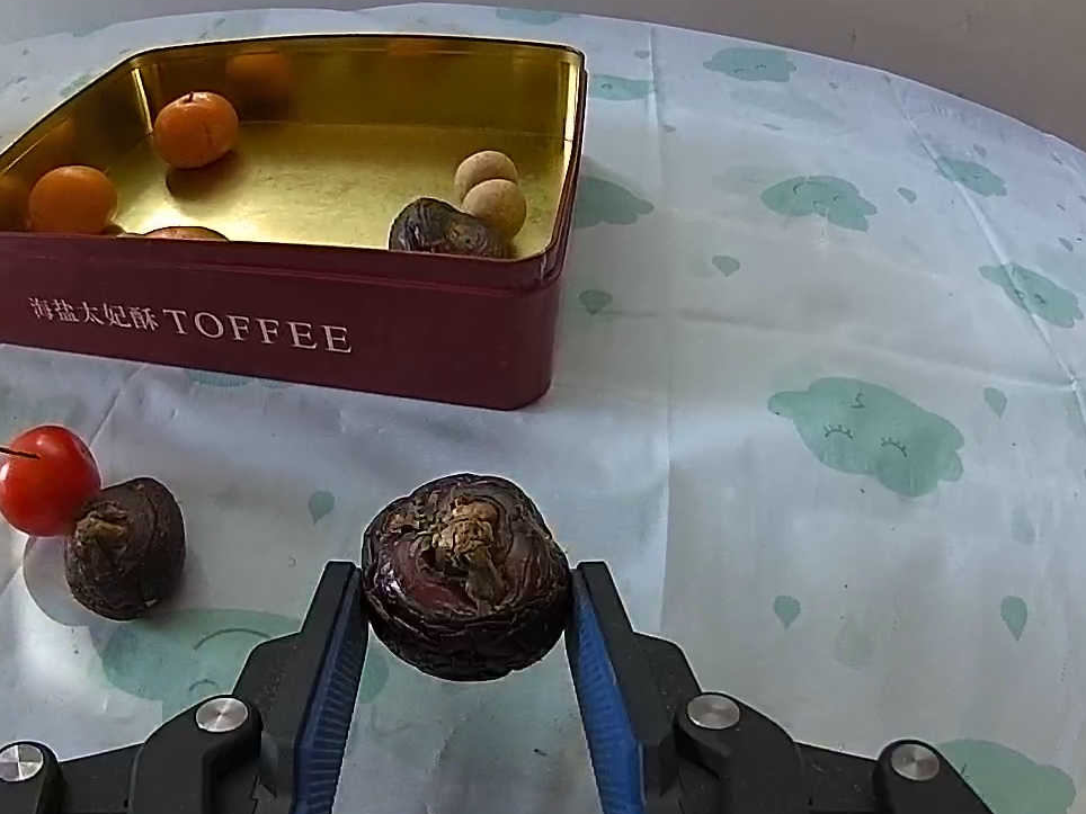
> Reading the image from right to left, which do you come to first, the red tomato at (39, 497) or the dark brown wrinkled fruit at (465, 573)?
the dark brown wrinkled fruit
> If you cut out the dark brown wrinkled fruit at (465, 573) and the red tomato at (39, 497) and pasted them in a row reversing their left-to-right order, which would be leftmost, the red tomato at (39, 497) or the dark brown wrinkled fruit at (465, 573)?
the dark brown wrinkled fruit
